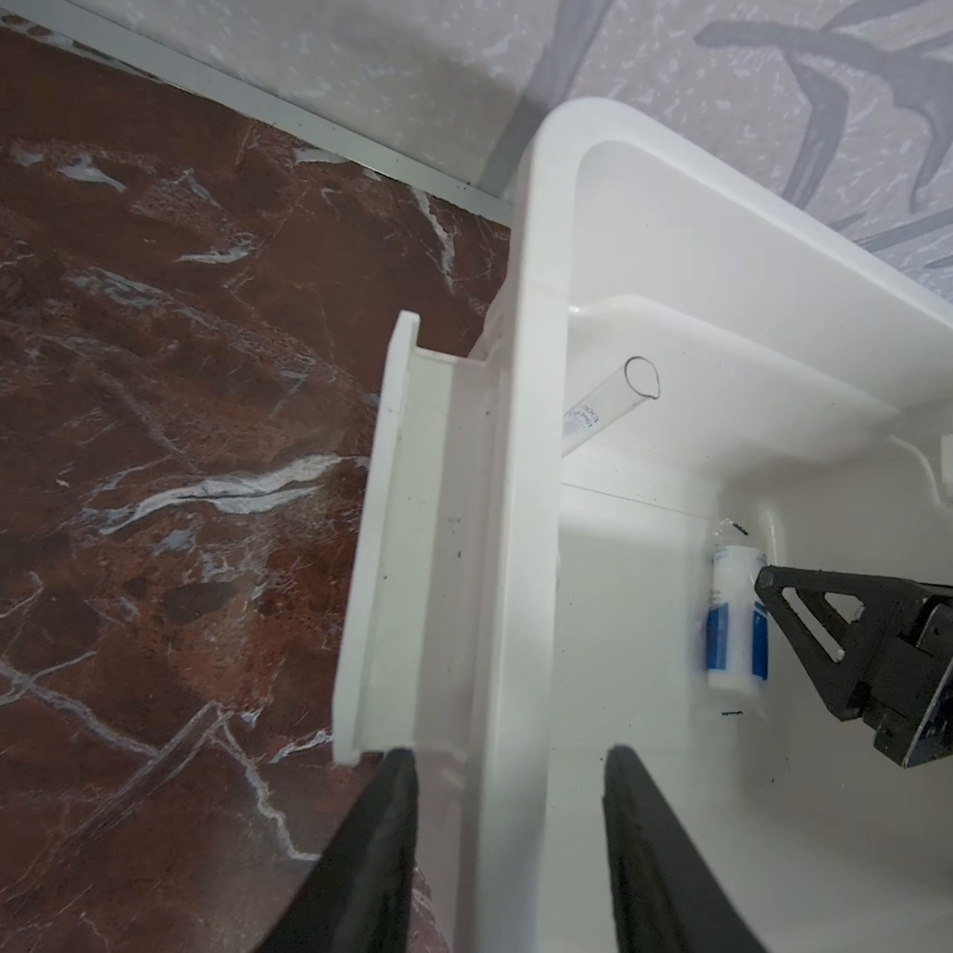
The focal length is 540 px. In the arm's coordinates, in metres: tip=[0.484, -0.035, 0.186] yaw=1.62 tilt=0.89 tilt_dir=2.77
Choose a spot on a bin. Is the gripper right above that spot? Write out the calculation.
Bin: at (511, 663)
Going straight down, the gripper lands at: (500, 780)
Gap right in the image ~ 0.002 m
Gap up in the image ~ 0.019 m
Image right, in the arm's axes = (cos(yaw), sin(yaw)) = (cos(1.62), sin(1.62)) = (-0.049, 0.999)
Image up, in the arm's axes = (-sin(yaw), cos(yaw)) = (-0.999, -0.049)
Move = gap right * image right + gap up * image up = 0.002 * (-0.049, 0.999) + 0.019 * (-0.999, -0.049) = (-0.019, 0.001) m
Goal = tip + move = (0.484, -0.035) + (-0.019, 0.001) = (0.465, -0.034) m
Length of the move = sqrt((-0.019)**2 + 0.001**2) = 0.019 m
Lined up (within 0.02 m)? 0.019 < 0.02, so yes
